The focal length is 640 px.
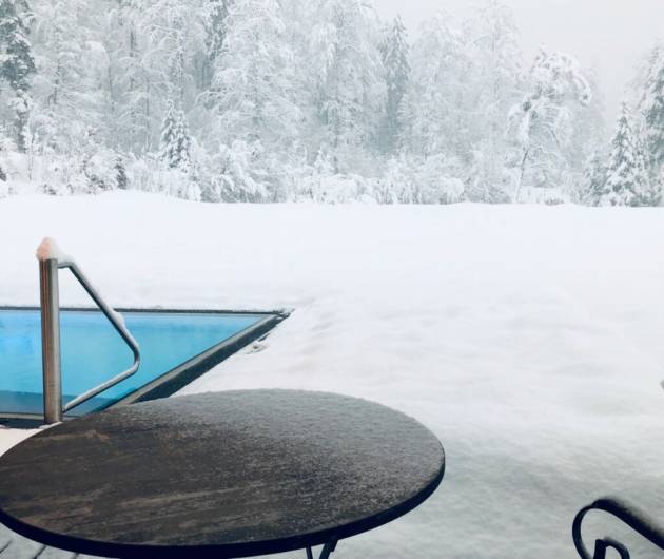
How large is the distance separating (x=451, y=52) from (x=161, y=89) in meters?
8.90

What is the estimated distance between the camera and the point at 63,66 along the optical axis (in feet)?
54.0

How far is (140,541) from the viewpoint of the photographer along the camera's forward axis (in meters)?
0.71

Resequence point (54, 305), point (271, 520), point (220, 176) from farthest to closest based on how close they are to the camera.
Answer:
point (220, 176) > point (54, 305) > point (271, 520)

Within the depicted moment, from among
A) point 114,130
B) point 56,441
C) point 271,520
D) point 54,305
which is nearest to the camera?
point 271,520

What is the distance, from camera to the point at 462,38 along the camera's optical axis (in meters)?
20.0

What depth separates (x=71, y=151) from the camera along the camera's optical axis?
473 inches

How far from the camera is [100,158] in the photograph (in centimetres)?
1120

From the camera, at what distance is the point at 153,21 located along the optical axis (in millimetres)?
17328

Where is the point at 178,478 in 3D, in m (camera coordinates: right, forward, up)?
(-0.21, 0.87, -0.27)

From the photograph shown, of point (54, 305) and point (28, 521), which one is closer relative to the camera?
point (28, 521)

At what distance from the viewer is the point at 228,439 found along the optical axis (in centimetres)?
101

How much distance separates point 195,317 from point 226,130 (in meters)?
13.8

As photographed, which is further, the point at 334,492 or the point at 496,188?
the point at 496,188

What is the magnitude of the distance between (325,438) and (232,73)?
56.3 feet

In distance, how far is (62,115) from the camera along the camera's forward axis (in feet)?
53.6

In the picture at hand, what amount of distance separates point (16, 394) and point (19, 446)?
2639 mm

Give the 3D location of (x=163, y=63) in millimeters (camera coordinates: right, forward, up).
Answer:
(-4680, 17859, 6001)

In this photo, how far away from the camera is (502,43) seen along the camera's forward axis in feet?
64.8

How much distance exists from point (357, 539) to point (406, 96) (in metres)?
19.2

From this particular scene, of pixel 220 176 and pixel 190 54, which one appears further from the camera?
pixel 190 54

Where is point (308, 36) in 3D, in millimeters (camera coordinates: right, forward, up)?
(-712, 19266, 7296)

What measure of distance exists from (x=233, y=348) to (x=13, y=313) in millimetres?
2111
